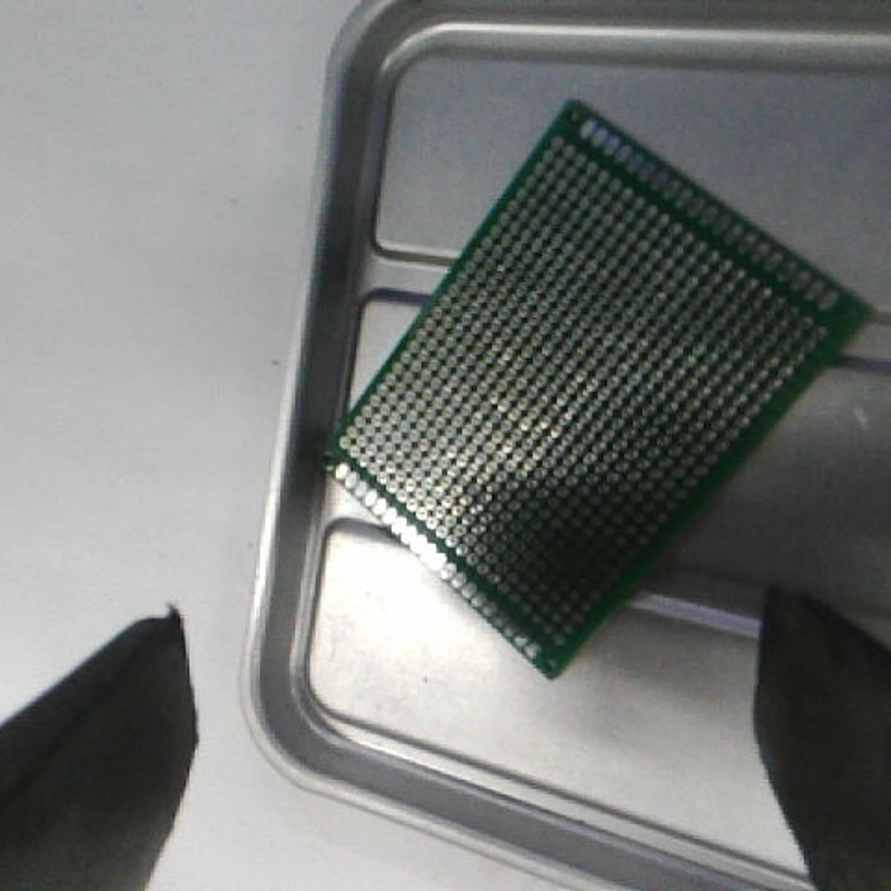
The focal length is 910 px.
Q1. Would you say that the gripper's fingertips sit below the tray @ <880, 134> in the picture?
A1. yes

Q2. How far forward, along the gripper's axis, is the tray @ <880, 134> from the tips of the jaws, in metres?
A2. about 0.050 metres

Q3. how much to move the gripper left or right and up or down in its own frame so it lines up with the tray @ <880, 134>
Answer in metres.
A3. 0.061 metres right, 0.063 metres up

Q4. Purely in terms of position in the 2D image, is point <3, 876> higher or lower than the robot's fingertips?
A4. lower

